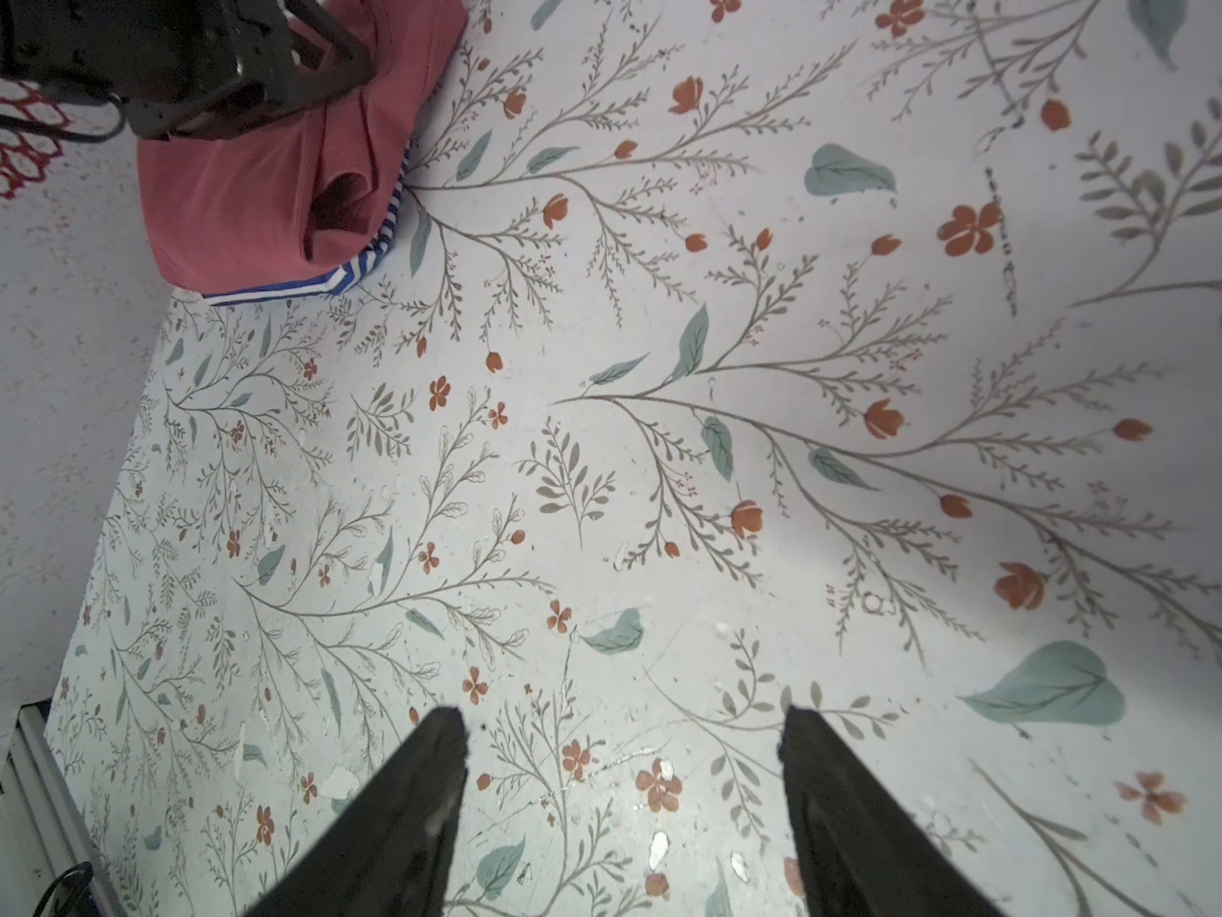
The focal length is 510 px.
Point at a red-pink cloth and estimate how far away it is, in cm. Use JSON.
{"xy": [244, 224], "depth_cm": 26.8}
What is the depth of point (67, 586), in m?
0.51
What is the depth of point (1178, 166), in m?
0.14
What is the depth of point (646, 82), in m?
0.23
